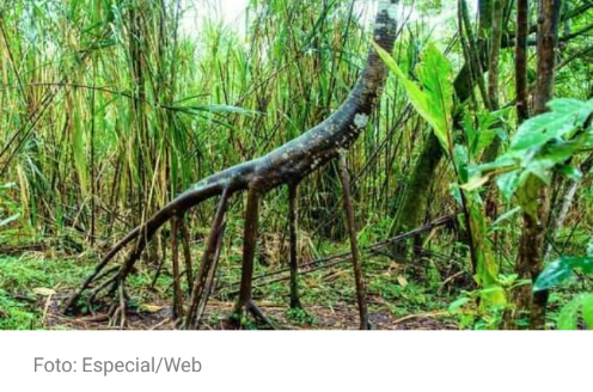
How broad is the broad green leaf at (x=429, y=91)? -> 0.19 m
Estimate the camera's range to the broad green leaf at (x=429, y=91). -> 4.74 m
